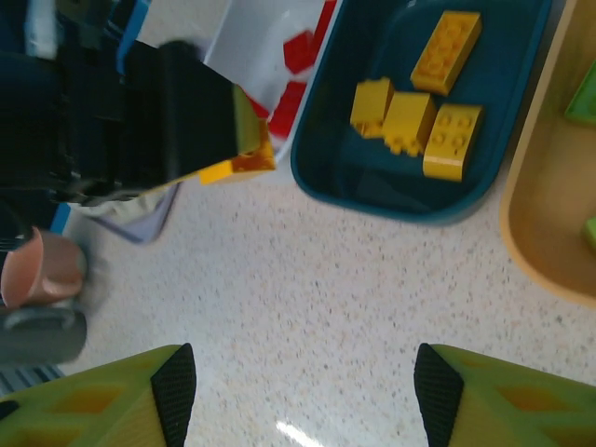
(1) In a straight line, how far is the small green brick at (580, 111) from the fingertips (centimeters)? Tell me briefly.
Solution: About 27.5 cm straight-line.
